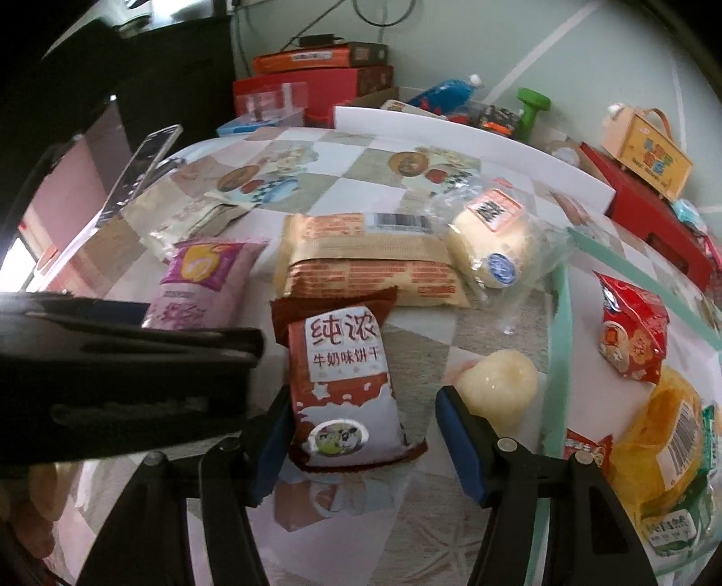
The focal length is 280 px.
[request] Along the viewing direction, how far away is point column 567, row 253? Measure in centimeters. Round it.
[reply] 14 centimeters
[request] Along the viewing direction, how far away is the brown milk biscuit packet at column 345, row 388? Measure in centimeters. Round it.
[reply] 10 centimeters
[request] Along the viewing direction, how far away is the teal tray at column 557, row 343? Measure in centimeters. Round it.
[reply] 13 centimeters
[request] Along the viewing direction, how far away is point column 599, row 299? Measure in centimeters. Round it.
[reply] 16 centimeters
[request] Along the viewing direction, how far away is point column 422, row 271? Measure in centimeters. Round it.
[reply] 13 centimeters
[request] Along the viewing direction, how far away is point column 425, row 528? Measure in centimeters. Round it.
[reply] 9 centimeters
